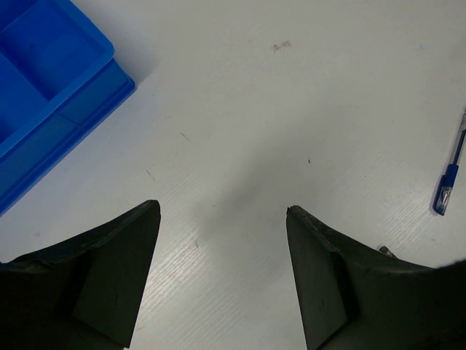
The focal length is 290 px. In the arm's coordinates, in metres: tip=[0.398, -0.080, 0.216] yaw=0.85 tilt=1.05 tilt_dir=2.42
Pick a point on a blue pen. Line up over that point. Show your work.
Blue pen: pixel (447, 181)
Where the gripper would land: (229, 218)
Error right in the image ≈ 0.268 m
Error up in the image ≈ 0.044 m
Image right, in the arm's axes = (cos(yaw), sin(yaw)) = (cos(0.85), sin(0.85)) = (0.660, 0.751)
Image up, in the arm's axes = (-sin(yaw), cos(yaw)) = (-0.751, 0.660)
Move = error right * image right + error up * image up = 0.268 * (0.660, 0.751) + 0.044 * (-0.751, 0.660) = (0.144, 0.230) m
Goal = tip + move = (0.398, -0.080) + (0.144, 0.230) = (0.542, 0.150) m
Length of the move = sqrt(0.144^2 + 0.230^2) = 0.271 m
Already lined up (within 0.02 m)? 0.271 >= 0.02, so no
